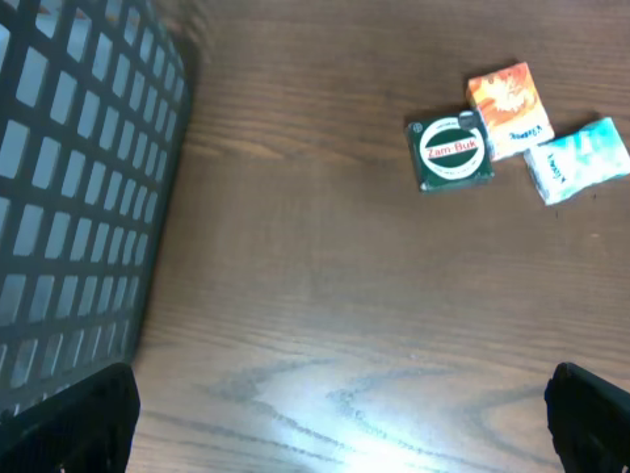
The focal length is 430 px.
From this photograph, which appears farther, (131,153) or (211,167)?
(211,167)

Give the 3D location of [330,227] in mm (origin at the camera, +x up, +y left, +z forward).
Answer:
(8, -15, 395)

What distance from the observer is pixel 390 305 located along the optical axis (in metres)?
0.380

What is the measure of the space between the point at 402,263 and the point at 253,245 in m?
0.138

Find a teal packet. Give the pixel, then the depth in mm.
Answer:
(580,158), 342 mm

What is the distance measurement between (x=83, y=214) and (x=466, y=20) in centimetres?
37.5

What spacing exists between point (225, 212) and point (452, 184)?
0.210 meters

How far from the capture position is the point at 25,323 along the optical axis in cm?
23.1

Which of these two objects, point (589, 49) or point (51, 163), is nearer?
point (51, 163)

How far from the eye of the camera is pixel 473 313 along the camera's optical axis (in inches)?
14.58

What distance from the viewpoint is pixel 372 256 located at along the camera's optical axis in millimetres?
387

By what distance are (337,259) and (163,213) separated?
6.49 inches

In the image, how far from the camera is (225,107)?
42.2cm

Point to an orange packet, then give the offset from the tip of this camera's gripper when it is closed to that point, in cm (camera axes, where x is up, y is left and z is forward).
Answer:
[508, 108], offset (14.5, -16.4, 26.6)

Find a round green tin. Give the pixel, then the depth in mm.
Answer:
[452, 153], 365 mm

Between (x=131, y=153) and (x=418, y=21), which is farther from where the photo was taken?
(x=418, y=21)

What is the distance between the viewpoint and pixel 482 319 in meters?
0.369

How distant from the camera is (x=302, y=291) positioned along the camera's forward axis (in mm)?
391

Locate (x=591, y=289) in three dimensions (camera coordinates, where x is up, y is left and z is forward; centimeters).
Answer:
(-4.7, -24.4, 36.0)

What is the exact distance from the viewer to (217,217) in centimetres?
40.9
